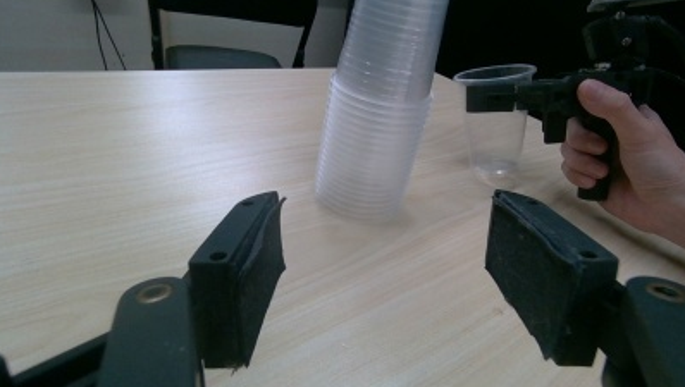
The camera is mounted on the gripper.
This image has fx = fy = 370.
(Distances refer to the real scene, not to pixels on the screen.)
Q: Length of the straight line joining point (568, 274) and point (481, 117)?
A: 0.284 m
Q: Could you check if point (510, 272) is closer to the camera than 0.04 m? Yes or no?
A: no
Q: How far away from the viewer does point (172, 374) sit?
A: 0.049 m
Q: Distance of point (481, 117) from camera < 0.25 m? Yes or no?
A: no
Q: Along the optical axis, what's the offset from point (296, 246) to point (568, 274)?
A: -0.175 m
